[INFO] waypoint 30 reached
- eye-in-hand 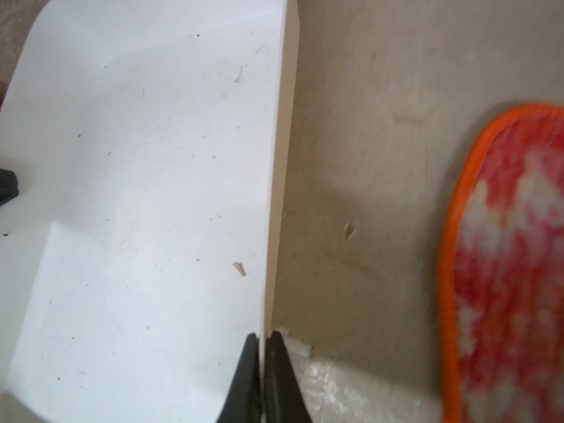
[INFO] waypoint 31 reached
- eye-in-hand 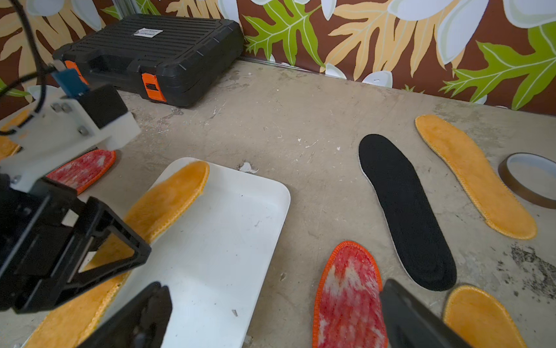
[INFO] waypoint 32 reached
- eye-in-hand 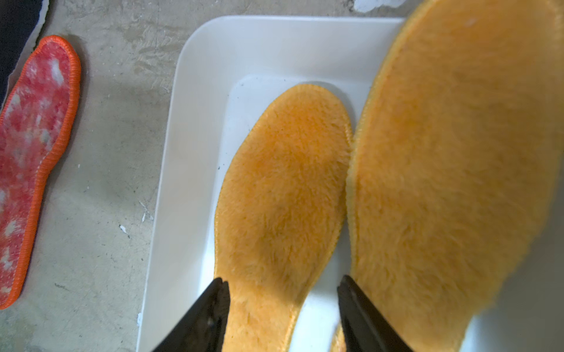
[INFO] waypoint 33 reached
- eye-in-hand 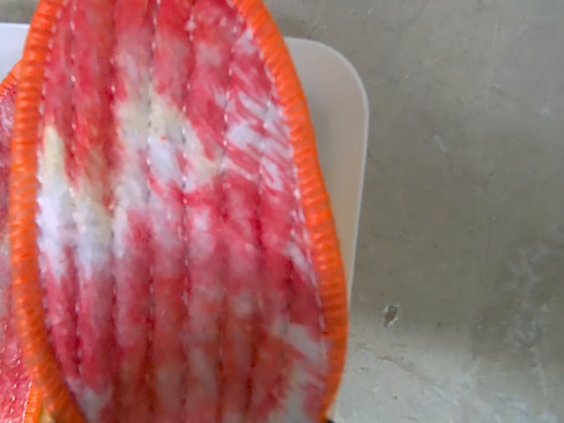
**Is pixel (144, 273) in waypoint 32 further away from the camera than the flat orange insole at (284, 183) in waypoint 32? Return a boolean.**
True

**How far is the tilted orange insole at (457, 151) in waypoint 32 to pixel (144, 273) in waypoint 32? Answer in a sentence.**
Measured point to point, the tilted orange insole at (457, 151) in waypoint 32 and pixel (144, 273) in waypoint 32 are 8.5 inches apart.

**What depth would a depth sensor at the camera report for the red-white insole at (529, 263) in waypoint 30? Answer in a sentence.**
From where the picture was taken, the red-white insole at (529, 263) in waypoint 30 is about 4.5 inches away.

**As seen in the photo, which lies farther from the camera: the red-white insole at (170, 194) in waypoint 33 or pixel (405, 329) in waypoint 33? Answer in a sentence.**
Between the red-white insole at (170, 194) in waypoint 33 and pixel (405, 329) in waypoint 33, the one lying at greater depth is pixel (405, 329) in waypoint 33.

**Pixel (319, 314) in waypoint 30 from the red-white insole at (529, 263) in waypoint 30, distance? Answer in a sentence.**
As the crow flies, pixel (319, 314) in waypoint 30 to the red-white insole at (529, 263) in waypoint 30 is 3.8 inches.

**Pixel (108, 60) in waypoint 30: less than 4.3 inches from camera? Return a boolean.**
False

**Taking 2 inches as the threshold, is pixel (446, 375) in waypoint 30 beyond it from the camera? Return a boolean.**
True

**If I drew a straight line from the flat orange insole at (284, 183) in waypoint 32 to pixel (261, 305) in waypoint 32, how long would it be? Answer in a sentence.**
The flat orange insole at (284, 183) in waypoint 32 and pixel (261, 305) in waypoint 32 are 2.8 inches apart.

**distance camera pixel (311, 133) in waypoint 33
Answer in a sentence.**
Pixel (311, 133) in waypoint 33 appears at a camera distance of 3.6 inches.

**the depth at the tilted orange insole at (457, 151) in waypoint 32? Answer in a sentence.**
The distance between the camera and the tilted orange insole at (457, 151) in waypoint 32 comes out to 3.4 inches.

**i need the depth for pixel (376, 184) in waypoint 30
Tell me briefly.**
Pixel (376, 184) in waypoint 30 sits 5.3 inches from the camera.

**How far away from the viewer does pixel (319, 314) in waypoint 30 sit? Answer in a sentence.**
The distance between the lens and pixel (319, 314) in waypoint 30 is 5.3 inches.

